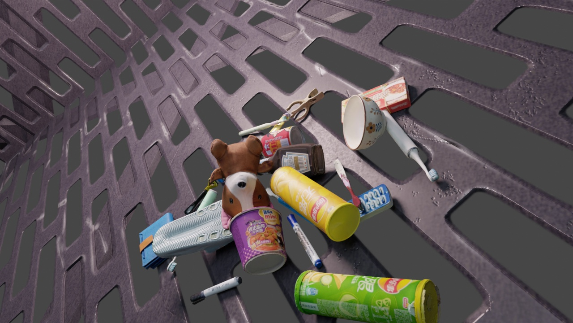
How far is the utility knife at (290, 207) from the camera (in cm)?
87.9
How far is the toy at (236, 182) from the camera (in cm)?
88.2
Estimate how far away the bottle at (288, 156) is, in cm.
93.0
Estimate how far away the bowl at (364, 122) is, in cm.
84.9
